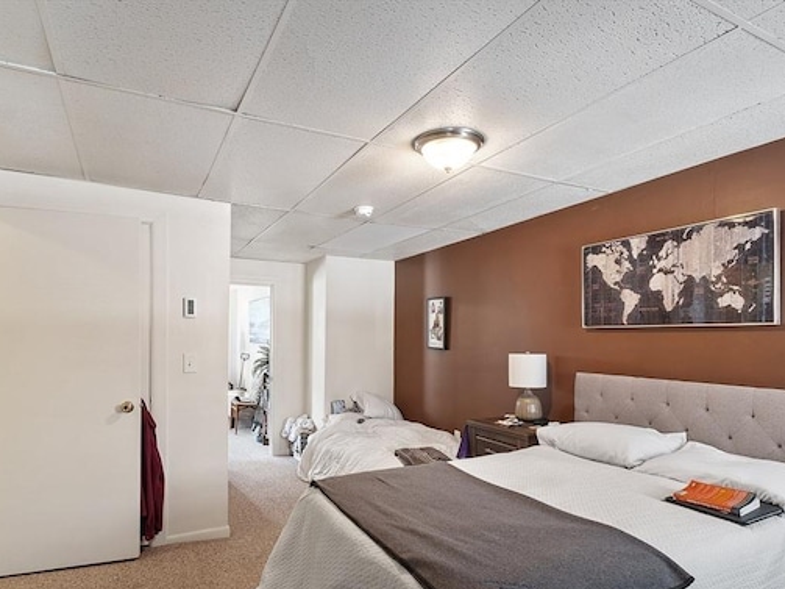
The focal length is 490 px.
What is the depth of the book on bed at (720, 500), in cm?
180.0
